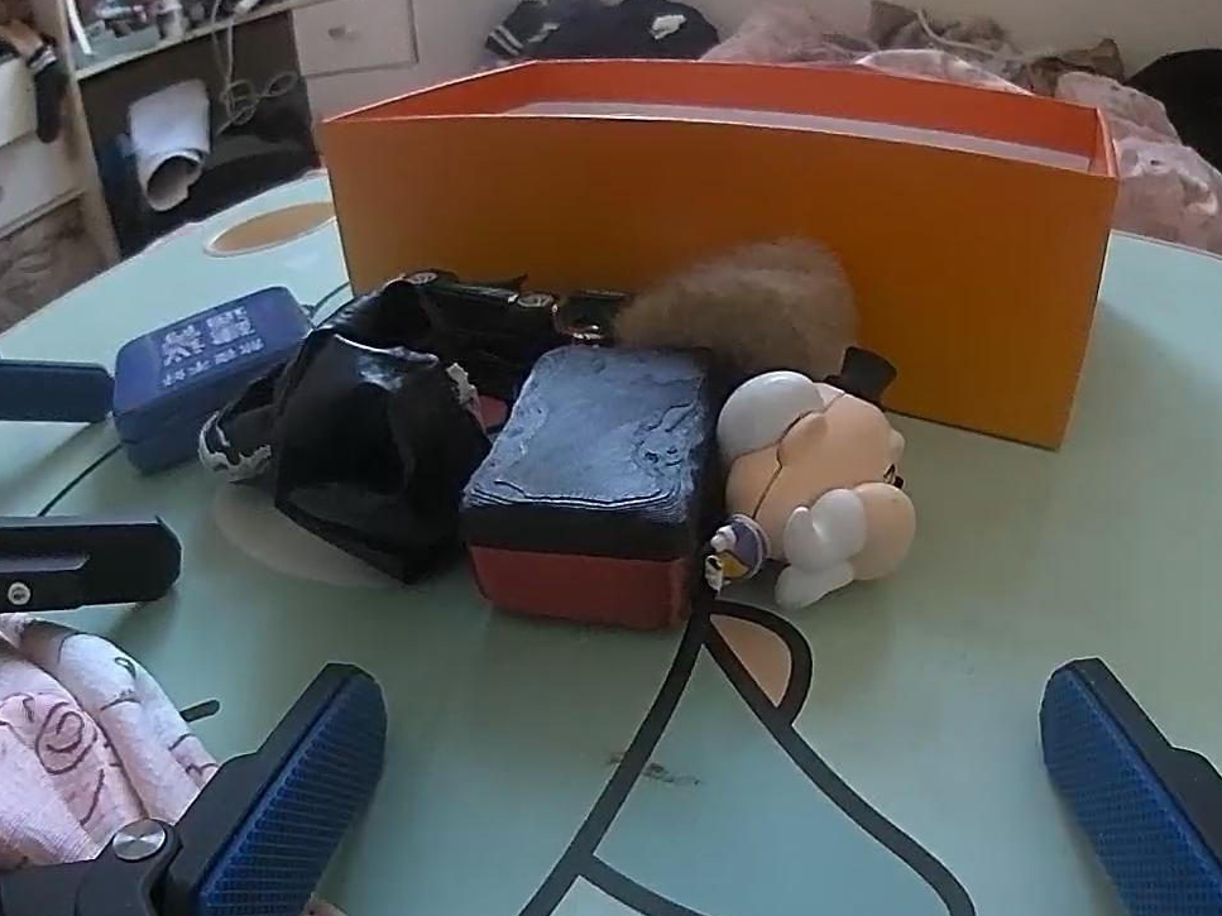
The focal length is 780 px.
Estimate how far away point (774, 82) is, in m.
0.281
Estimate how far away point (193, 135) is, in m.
1.414
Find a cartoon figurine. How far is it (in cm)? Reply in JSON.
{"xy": [813, 482], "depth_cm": 12.3}
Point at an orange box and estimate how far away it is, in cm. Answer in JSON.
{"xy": [961, 207], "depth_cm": 15.2}
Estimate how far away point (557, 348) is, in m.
0.178
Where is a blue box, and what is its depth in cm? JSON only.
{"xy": [188, 368], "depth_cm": 17.5}
